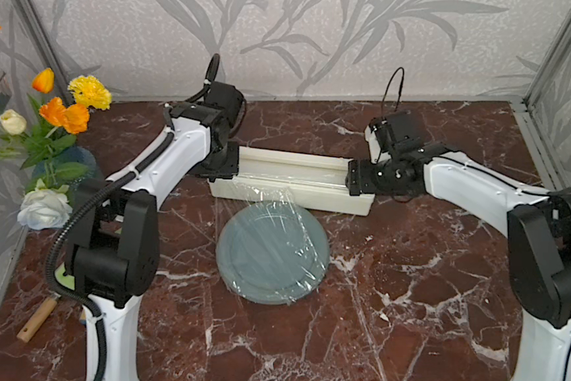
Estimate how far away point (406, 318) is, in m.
0.881
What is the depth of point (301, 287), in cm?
89.6
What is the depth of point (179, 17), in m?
1.091
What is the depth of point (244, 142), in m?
1.142
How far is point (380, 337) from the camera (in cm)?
86.1
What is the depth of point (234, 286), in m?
0.894
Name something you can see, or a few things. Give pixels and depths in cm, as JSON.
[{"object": "green garden fork wooden handle", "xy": [43, 310], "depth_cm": 86.8}, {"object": "flower bouquet in glass vase", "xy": [49, 146], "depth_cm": 85.4}]
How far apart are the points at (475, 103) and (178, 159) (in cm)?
88.3
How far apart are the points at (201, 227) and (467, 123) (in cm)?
68.6
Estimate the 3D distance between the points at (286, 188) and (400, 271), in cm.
27.3
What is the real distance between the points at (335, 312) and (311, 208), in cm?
21.3
